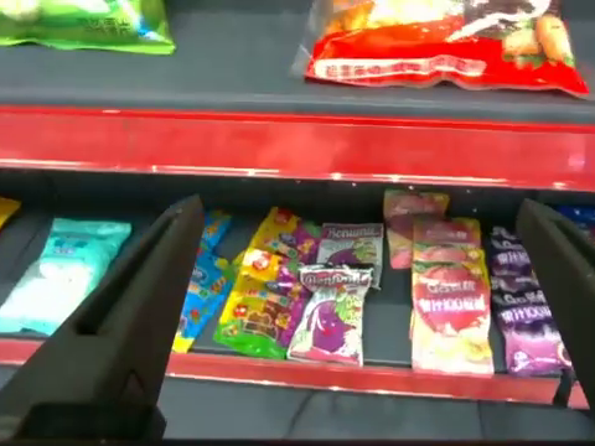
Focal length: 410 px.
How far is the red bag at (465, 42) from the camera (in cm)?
24.7
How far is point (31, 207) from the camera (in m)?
0.757
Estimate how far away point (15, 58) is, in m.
0.291
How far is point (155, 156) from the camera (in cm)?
26.3
